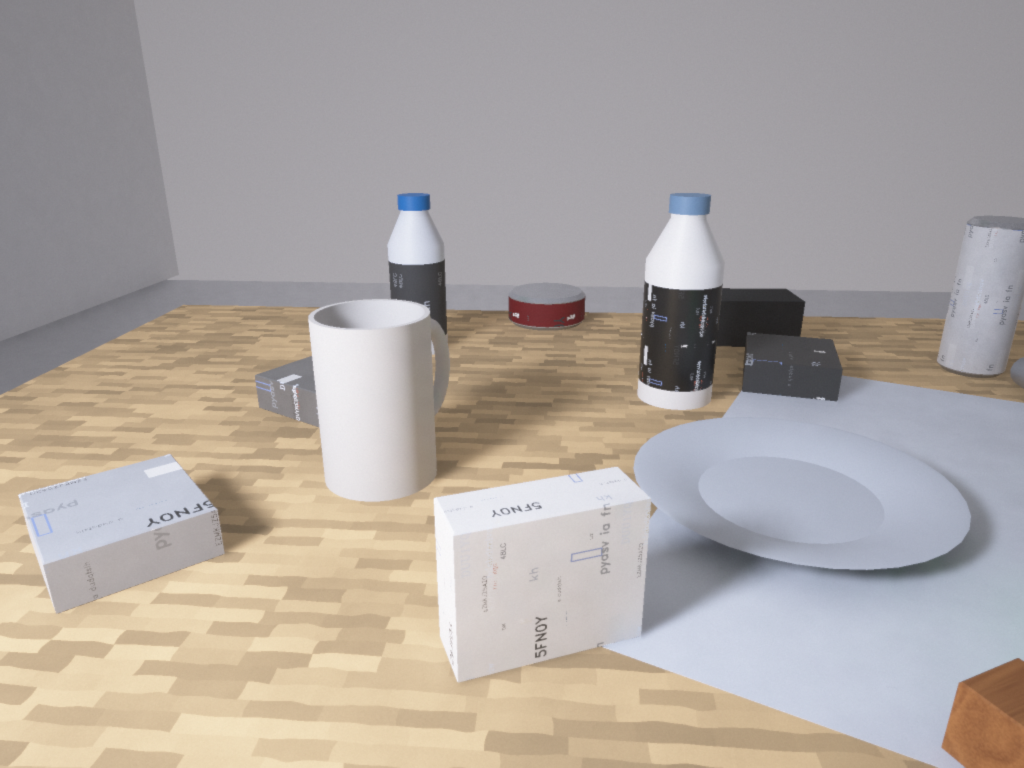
(1) Work out how far point x=560, y=317 is from the camera's viewpoint.
Solution: About 767 millimetres.
(2) Camera distance of the box @ x=119, y=530?
Solution: About 352 millimetres.
(3) So how far away from us is the bottle @ x=418, y=258 in this picture?
Solution: About 662 millimetres.
(4) Which object lies further away from the lens, the block @ x=758, y=314 or point x=653, y=304?
Solution: The block @ x=758, y=314.
(5) Depth of point x=266, y=329 from the viewer?
Solution: About 780 millimetres.
